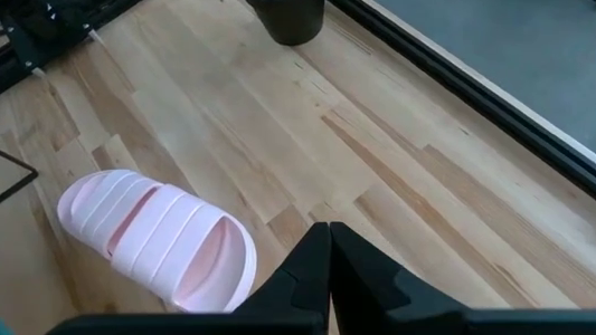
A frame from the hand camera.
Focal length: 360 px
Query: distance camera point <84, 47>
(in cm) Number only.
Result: 62.7
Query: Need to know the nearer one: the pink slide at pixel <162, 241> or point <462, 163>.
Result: pink slide at pixel <162, 241>
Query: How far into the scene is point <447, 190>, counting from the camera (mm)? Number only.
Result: 402
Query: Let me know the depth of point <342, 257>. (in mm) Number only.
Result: 83
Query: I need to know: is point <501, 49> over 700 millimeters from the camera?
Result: Yep.
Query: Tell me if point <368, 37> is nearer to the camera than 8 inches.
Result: Nope.
